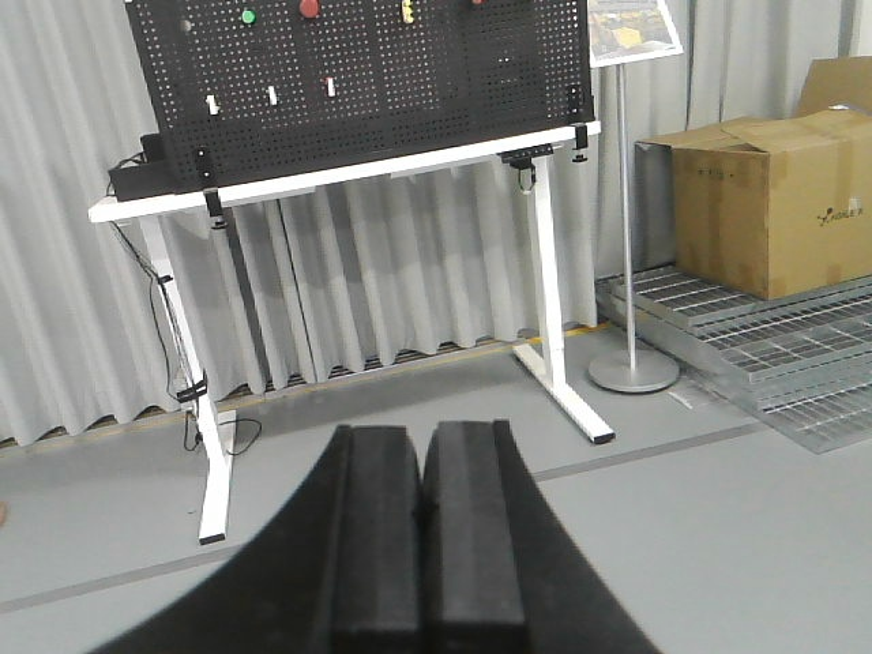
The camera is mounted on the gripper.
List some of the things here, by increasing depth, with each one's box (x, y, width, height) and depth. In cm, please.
1. black pegboard: [127, 0, 467, 192], 143.7 cm
2. black power adapter: [109, 134, 67, 68], 146.0 cm
3. metal wire rack: [600, 267, 272, 185], 179.9 cm
4. brown cardboard box: [673, 110, 199, 188], 193.6 cm
5. metal sign stand: [589, 64, 91, 330], 210.6 cm

